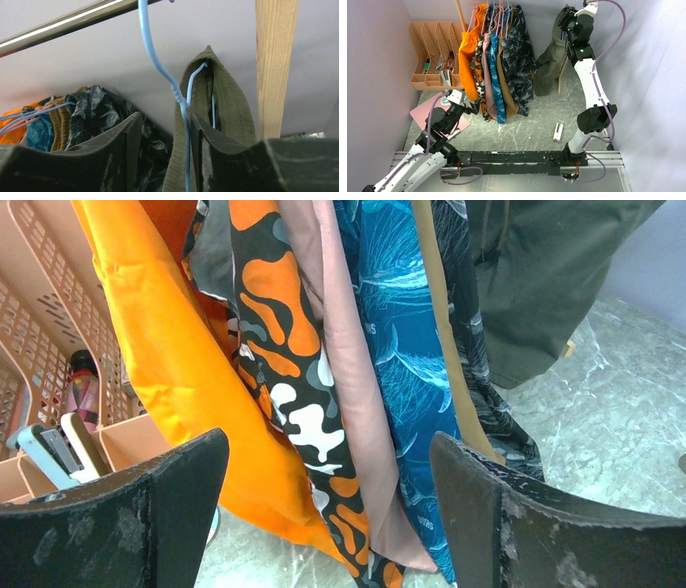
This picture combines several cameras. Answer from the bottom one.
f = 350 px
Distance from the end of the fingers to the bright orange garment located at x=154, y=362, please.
The gap from the gripper tips to the bright orange garment located at x=154, y=362 is around 15.2 cm.
